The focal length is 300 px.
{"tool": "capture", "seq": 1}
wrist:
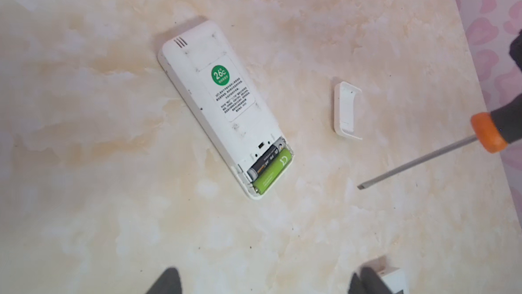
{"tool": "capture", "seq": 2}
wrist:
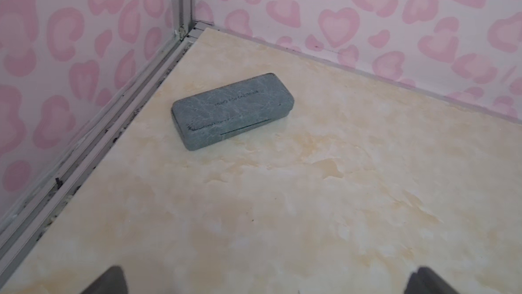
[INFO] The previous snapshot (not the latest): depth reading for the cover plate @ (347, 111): 32.2cm
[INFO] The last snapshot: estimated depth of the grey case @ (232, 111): 38.6cm
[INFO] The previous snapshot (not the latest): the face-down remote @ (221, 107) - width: 5.1cm
